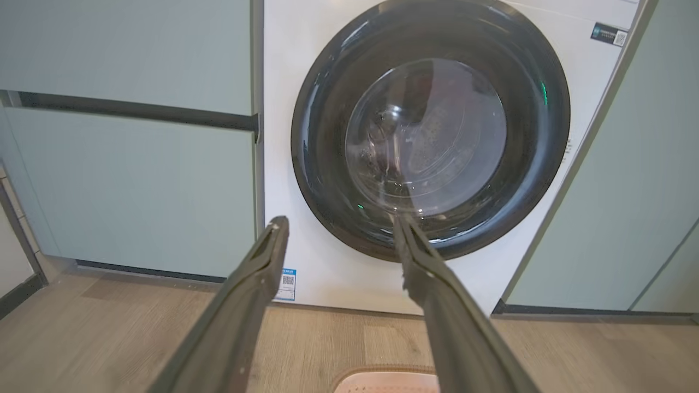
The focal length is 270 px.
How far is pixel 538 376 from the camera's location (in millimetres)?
637

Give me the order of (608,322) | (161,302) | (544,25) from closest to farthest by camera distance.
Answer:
(544,25), (161,302), (608,322)

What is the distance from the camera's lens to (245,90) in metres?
0.468

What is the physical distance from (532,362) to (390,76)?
0.790 m

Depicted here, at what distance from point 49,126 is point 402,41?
69.1 centimetres

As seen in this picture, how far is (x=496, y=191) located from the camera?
1.730 feet

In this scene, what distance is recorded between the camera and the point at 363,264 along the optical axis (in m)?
0.636

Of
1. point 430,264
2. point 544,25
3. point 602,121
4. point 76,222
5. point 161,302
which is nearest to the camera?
point 430,264

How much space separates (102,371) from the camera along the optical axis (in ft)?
1.721

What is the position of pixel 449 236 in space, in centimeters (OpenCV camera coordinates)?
(21.2, 10.0, 56.0)

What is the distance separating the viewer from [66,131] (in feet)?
1.653

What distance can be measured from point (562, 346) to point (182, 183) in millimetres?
1073

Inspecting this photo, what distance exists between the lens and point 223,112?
1.598 ft

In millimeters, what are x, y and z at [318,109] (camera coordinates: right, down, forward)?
(-51, -134, 453)

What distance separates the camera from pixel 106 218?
0.603 m

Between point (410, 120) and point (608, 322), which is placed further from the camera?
point (608, 322)

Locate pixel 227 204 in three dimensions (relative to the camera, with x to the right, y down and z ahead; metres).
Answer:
(-0.261, 0.034, 0.578)

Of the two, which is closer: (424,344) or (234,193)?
(234,193)

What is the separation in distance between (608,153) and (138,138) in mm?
952

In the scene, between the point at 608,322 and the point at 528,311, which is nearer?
the point at 528,311

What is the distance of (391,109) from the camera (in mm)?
491

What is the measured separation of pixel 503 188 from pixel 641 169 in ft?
1.133

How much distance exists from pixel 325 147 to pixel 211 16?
0.907 ft
